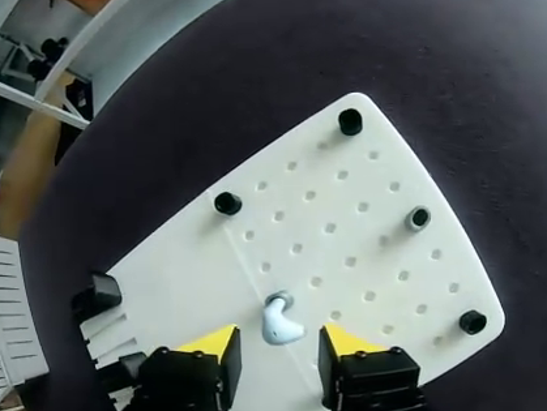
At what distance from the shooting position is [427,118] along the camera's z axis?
0.139 m

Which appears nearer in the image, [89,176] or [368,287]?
[368,287]

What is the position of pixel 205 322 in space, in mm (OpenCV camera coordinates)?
(-42, 70, 153)

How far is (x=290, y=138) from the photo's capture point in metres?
0.157

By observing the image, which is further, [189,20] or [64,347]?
[189,20]

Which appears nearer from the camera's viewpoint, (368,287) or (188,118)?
(368,287)

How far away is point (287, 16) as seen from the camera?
0.189 metres

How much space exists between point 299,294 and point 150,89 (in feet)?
0.715

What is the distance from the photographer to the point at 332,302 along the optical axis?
0.132 metres

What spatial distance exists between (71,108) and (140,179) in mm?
1495

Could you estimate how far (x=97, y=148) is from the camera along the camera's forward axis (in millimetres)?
237

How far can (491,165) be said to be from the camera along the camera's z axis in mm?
121

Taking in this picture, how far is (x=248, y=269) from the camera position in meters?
0.150

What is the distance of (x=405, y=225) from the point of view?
12.7 cm

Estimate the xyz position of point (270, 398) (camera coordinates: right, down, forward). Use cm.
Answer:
(-0.3, 11.1, 13.1)

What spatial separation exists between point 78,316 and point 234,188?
16.4 cm

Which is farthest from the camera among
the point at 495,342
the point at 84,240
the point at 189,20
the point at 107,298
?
the point at 189,20

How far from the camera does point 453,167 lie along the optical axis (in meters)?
0.129

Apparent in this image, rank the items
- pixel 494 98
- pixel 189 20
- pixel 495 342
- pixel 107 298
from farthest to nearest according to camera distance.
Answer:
pixel 189 20
pixel 107 298
pixel 494 98
pixel 495 342

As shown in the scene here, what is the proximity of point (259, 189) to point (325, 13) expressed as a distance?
153mm

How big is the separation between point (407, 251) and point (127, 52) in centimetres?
177.1

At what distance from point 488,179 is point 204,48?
23.6 centimetres

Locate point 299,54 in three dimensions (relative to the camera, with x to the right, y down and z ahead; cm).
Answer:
(1.7, -10.9, 17.6)
